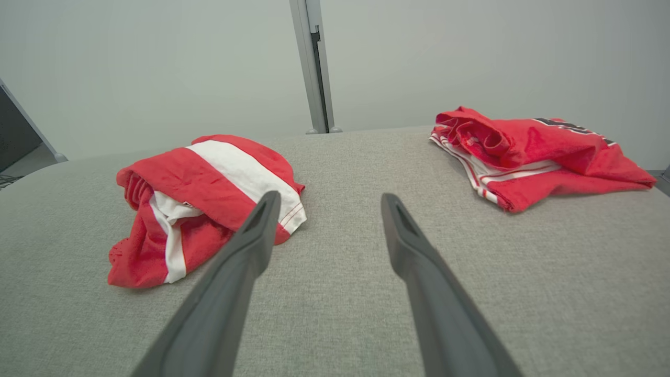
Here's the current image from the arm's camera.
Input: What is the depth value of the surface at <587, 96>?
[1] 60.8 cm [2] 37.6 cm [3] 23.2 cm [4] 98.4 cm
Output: 1
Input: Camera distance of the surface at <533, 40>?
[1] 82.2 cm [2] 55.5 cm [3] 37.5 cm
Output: 2
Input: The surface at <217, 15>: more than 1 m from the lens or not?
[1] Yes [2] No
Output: 2
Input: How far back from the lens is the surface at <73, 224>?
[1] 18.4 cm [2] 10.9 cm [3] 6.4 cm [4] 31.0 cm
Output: 4
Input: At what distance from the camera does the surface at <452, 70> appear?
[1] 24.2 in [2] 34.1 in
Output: 1
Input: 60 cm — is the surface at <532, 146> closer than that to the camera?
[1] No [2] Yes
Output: 2
